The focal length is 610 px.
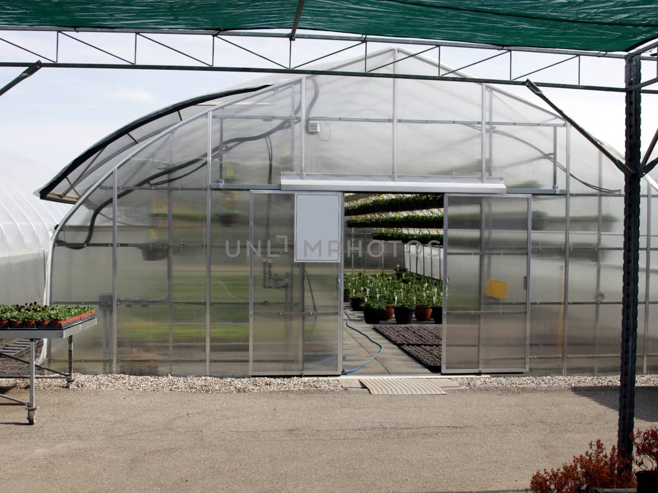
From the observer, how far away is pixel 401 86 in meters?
9.92

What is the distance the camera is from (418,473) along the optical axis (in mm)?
6102

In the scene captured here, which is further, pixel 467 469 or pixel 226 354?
pixel 226 354

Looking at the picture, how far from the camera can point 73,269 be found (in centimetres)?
938

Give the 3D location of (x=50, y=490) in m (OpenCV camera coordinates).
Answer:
(-2.57, 2.25, 5.61)

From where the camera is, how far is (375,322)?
1609 centimetres

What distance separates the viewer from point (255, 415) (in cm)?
788

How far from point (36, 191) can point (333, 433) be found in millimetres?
6191

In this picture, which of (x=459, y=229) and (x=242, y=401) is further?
(x=459, y=229)

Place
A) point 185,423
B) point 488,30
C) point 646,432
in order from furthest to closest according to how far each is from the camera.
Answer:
point 185,423, point 488,30, point 646,432

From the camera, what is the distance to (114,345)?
9.41m

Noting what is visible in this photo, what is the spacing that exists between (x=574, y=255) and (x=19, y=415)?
8.60m

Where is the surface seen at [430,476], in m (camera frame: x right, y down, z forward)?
(1.00, 2.29, 6.01)

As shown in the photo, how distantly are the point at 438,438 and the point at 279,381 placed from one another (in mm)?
3045

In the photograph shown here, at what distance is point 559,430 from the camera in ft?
24.6

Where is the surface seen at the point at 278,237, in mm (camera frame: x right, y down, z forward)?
(-792, -148, 9597)

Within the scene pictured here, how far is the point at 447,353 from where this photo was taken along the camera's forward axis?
993 centimetres

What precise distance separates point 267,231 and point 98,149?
11.4 ft

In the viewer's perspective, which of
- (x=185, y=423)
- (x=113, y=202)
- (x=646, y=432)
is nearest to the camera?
(x=646, y=432)

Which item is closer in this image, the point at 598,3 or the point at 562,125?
the point at 598,3

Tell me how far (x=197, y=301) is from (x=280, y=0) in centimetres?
547

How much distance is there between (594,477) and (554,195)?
643cm

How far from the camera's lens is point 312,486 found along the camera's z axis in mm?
5751
